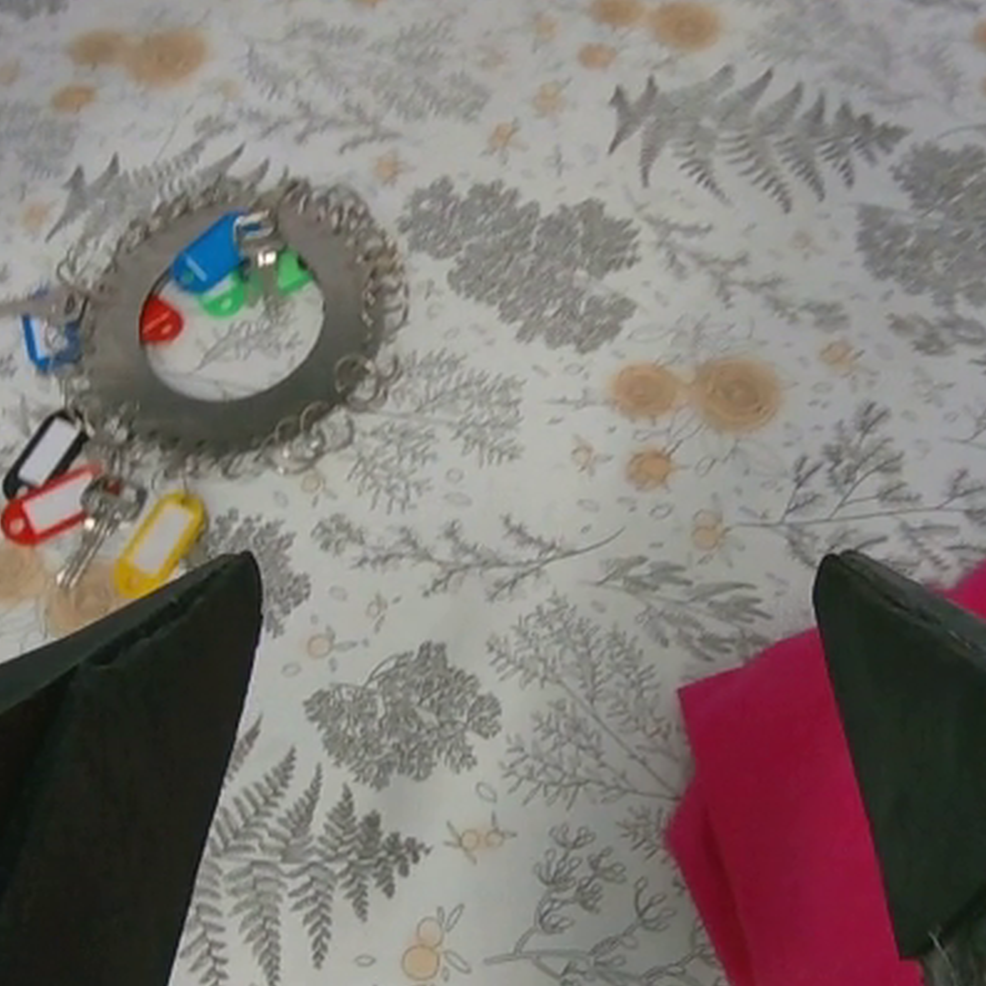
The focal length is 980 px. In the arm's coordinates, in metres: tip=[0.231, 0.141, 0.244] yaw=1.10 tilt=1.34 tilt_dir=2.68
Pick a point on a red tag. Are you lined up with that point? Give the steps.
Red tag: at (48, 512)
Going straight down, the gripper lands at: (562, 792)
Gap right in the picture ≈ -0.218 m
Gap up in the picture ≈ 0.112 m
Picture right, in the arm's axes = (cos(yaw), sin(yaw)) = (cos(1.10), sin(1.10)) = (0.454, 0.891)
Picture up, in the arm's axes = (-sin(yaw), cos(yaw)) = (-0.891, 0.454)
Move = gap right × picture right + gap up × picture up = -0.218 × (0.454, 0.891) + 0.112 × (-0.891, 0.454) = (-0.199, -0.143) m
New position = tip + move = (0.231, 0.141) + (-0.199, -0.143) = (0.032, -0.002) m
Length of the move = √((-0.199)² + (-0.143)²) = 0.245 m
Lined up (within 0.02 m)? 0.245 ≥ 0.02, so no
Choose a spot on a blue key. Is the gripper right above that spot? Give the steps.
Blue key: at (207, 259)
Going straight down, the gripper lands at: (562, 792)
Gap right in the picture ≈ -0.166 m
Gap up in the picture ≈ 0.239 m
Picture right, in the arm's axes = (cos(yaw), sin(yaw)) = (cos(1.10), sin(1.10)) = (0.454, 0.891)
Picture up, in the arm's axes = (-sin(yaw), cos(yaw)) = (-0.891, 0.454)
Move = gap right × picture right + gap up × picture up = -0.166 × (0.454, 0.891) + 0.239 × (-0.891, 0.454) = (-0.288, -0.039) m
New position = tip + move = (0.231, 0.141) + (-0.288, -0.039) = (-0.057, 0.102) m
Length of the move = √((-0.288)² + (-0.039)²) = 0.291 m
Lined up (within 0.02 m)? 0.291 ≥ 0.02, so no
